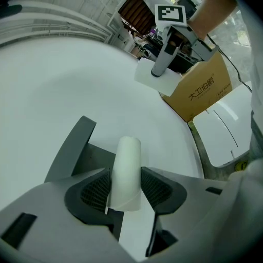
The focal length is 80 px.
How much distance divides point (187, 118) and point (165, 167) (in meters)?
0.95

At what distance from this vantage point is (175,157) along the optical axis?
0.37 metres

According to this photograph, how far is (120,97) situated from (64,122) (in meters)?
0.25

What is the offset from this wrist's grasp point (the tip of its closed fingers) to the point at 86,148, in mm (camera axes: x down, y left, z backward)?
(-13, 97, -39)

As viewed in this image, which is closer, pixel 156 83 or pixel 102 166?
pixel 102 166

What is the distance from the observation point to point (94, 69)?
336 millimetres

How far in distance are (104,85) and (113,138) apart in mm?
260

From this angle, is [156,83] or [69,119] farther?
[156,83]

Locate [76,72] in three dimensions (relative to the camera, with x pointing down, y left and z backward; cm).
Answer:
(-26.1, 23.8, -24.0)

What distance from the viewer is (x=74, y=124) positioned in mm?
157

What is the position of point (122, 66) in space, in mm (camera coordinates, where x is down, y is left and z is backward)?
(-702, 79, -682)

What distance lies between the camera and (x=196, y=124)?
49.9 cm

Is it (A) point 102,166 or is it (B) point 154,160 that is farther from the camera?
(B) point 154,160

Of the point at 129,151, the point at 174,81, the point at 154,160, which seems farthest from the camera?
the point at 154,160

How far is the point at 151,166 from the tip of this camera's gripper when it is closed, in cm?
15.9

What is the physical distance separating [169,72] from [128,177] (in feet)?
0.76

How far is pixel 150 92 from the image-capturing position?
0.69 m

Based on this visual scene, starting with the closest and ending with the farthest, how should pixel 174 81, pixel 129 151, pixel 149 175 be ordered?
1. pixel 149 175
2. pixel 129 151
3. pixel 174 81

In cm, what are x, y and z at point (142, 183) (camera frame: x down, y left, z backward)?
(6.9, -1.5, -9.3)

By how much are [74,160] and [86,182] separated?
0.078 feet

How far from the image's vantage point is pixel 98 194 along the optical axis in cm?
6.0

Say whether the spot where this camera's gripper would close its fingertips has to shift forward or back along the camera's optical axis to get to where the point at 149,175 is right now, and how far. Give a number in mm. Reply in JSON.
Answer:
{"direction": "back", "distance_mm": 31}

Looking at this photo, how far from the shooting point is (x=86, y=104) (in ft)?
0.67

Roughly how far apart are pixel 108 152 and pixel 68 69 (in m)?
0.40

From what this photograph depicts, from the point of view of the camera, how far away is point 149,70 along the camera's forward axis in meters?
0.16

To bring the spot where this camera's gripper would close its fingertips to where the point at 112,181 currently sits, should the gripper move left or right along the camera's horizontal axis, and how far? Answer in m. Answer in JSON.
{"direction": "left", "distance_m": 0.023}

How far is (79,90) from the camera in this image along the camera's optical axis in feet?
0.69
